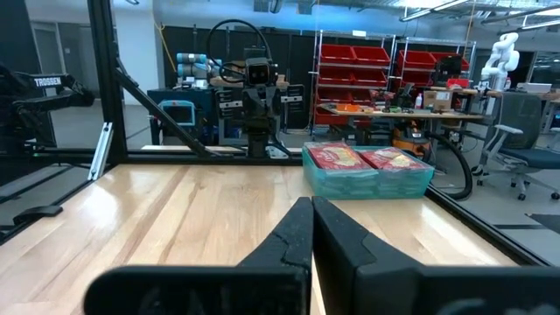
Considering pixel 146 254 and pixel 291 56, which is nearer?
pixel 146 254

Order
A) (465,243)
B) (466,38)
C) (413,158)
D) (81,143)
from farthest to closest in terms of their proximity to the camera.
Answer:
(466,38)
(81,143)
(413,158)
(465,243)

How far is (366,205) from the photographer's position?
0.56 m

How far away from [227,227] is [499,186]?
11.461 feet

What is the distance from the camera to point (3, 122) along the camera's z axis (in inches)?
25.98

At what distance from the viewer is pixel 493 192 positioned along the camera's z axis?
2.82 m

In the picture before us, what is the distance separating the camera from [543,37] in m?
4.56

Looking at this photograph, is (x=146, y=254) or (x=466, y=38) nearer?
(x=146, y=254)

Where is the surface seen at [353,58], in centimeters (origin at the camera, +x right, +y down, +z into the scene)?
(99.1, -137.9, 384.9)

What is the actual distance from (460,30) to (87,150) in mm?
5555

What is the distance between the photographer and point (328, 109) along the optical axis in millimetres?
3298

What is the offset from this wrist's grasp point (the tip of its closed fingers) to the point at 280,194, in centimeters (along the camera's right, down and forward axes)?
(-1.3, 5.5, 47.7)

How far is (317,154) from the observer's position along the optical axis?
2.099 ft

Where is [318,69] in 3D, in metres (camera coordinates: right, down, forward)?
(0.520, -1.242, 3.912)

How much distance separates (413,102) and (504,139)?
1.01 m

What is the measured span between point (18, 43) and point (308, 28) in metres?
3.57

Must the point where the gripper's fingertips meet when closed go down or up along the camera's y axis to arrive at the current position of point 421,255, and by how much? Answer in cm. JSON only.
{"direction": "down", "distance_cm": 12.1}

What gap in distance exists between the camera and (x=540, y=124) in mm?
2860

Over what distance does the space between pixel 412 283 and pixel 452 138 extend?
4.57m

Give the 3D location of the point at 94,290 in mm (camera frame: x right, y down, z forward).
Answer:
(-24, 17, 35)

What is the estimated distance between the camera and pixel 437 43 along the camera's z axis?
4188 millimetres

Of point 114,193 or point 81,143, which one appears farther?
point 81,143

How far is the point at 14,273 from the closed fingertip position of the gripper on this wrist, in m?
0.42

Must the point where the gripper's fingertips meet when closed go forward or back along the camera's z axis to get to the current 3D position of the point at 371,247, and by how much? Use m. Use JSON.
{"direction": "back", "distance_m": 0.043}

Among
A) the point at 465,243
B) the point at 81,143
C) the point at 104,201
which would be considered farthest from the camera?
the point at 81,143

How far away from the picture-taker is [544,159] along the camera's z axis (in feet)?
8.55

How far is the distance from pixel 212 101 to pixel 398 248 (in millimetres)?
2570
